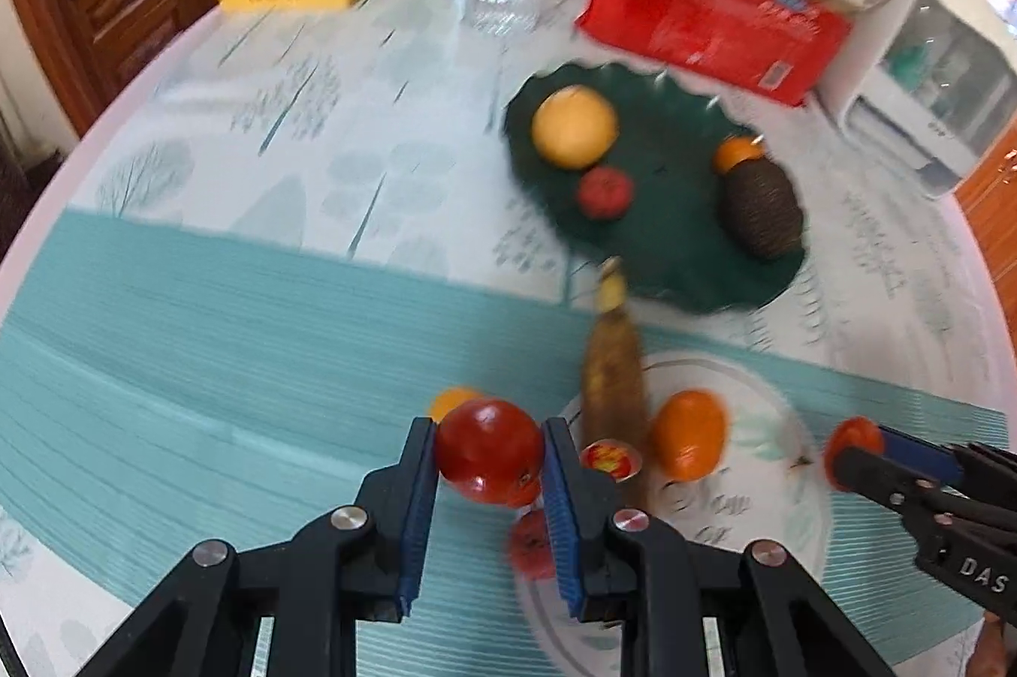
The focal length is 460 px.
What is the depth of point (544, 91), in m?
0.323
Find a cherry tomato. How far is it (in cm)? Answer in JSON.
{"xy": [488, 452], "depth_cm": 10.7}
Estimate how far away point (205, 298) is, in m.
0.241
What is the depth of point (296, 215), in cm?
27.3
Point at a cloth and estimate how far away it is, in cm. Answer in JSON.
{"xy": [199, 379], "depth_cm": 21.8}
